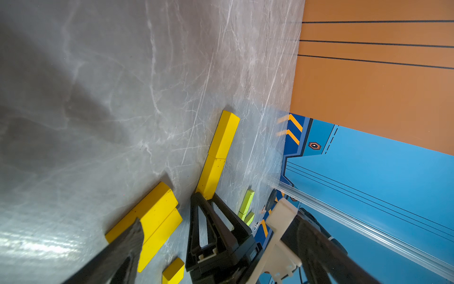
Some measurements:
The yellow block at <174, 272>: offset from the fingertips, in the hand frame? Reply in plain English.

Along the gripper's own axes, the yellow block at <174, 272> is offset from the fingertips by 6.7 centimetres left, 16.8 centimetres down and 5.8 centimetres forward.

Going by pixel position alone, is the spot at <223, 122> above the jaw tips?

Yes.

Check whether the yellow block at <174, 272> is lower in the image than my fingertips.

Yes.

